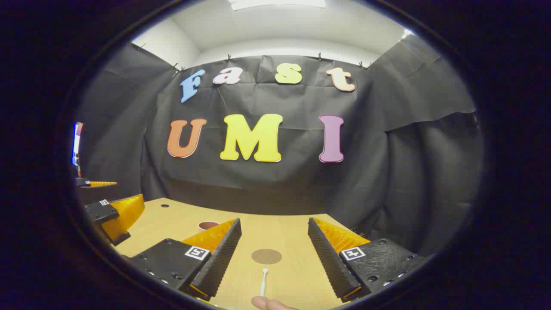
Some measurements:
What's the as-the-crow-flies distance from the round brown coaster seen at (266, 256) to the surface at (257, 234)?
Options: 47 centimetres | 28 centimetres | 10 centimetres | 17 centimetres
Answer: 17 centimetres
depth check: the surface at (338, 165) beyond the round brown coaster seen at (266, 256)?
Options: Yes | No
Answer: Yes
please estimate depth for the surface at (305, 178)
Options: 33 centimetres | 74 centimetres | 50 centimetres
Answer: 74 centimetres
